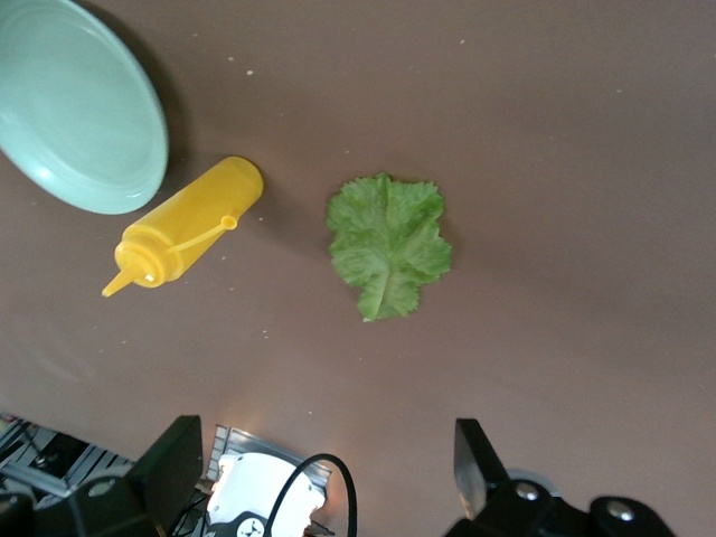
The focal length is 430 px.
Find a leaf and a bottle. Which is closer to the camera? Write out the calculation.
Leaf: at (388, 251), depth ≈ 40.4 cm
Bottle: at (170, 237), depth ≈ 29.1 cm
Comparison: 29.1 < 40.4
Answer: bottle
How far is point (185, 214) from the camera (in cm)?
31.1
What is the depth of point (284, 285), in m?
0.476
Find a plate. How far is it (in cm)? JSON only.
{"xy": [83, 125], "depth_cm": 41.4}
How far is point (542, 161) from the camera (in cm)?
33.6
